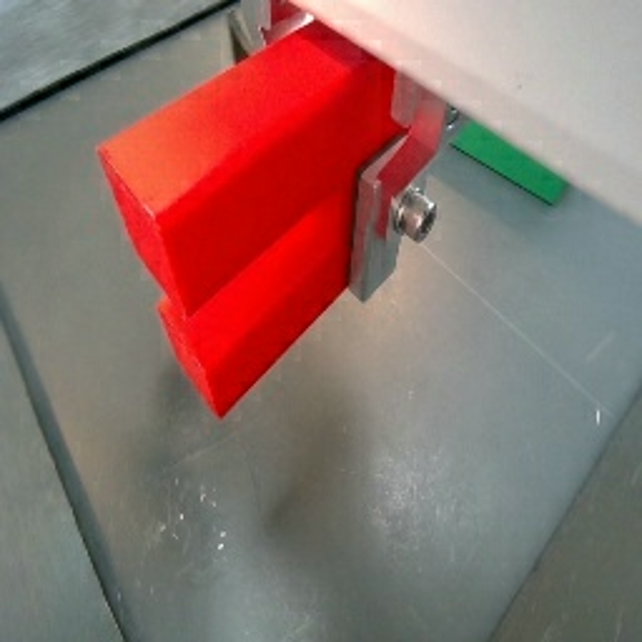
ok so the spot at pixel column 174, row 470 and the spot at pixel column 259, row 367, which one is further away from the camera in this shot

The spot at pixel column 174, row 470

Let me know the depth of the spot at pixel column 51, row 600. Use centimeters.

About 16.9 cm

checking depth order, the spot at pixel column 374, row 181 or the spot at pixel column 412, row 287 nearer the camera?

The spot at pixel column 374, row 181

